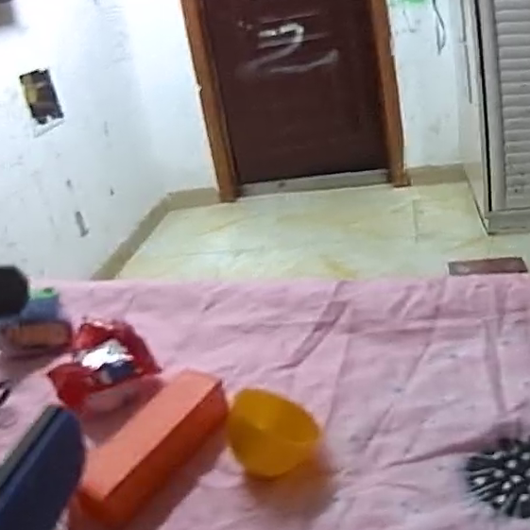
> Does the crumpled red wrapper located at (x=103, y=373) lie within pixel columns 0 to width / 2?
yes
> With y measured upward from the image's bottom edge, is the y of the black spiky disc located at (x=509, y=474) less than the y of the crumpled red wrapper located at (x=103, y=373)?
yes
